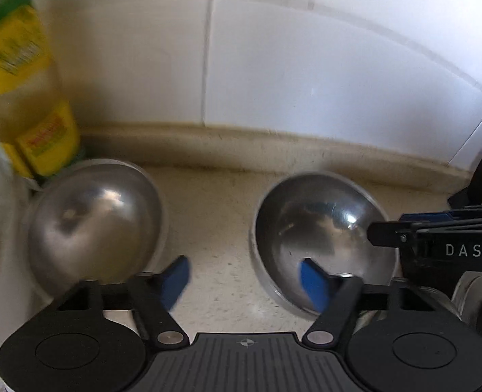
The distance from the camera to the speckled countertop at x=213, y=218 is 9.6 inches.
The camera's distance to the tiled wall at x=315, y=76 comes out to 8.3 inches.
The real-world distance between the tiled wall at x=315, y=76 and the speckled countertop at x=213, y=218 is approximately 6.5 inches.
The distance from the surface at x=42, y=110 to the surface at x=270, y=281 is 8.0 inches.
The camera depth at the surface at x=202, y=278 is 8.2 inches.
The straight-line distance between the surface at x=266, y=212 and the surface at x=202, y=278 is 3.1 inches.
A string stretched from the surface at x=337, y=285 to the surface at x=360, y=154 would measure 8.5 inches.
In camera coordinates, the surface at x=360, y=154 has a depth of 10.8 inches.
